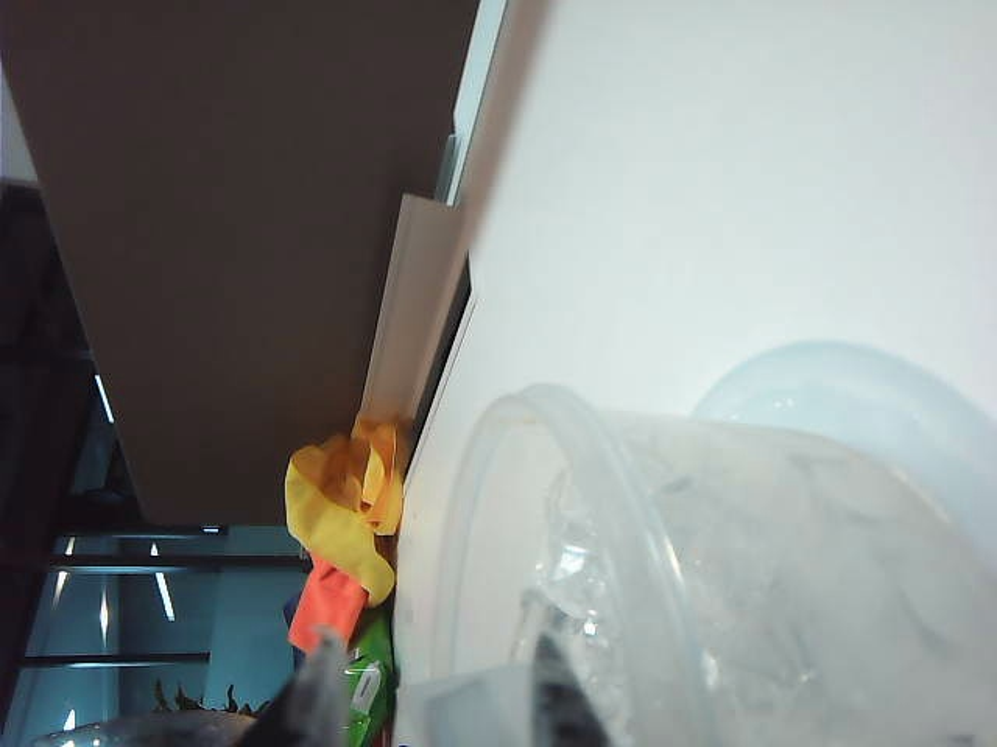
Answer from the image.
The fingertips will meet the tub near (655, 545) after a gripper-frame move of 29 mm to the right, 10 mm up and 9 mm forward.
